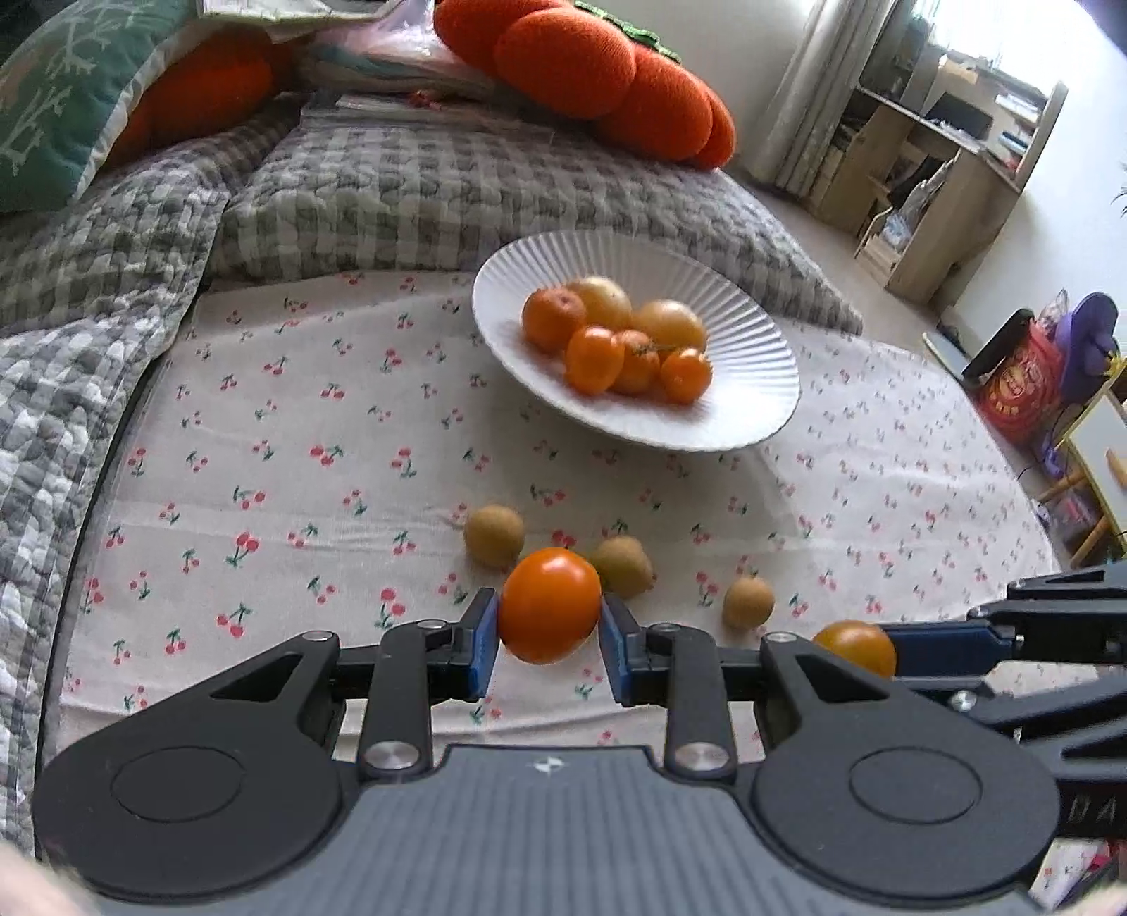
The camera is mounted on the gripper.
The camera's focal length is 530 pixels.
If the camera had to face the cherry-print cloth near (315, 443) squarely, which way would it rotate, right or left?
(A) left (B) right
A
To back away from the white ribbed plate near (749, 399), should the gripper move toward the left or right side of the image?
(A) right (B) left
B
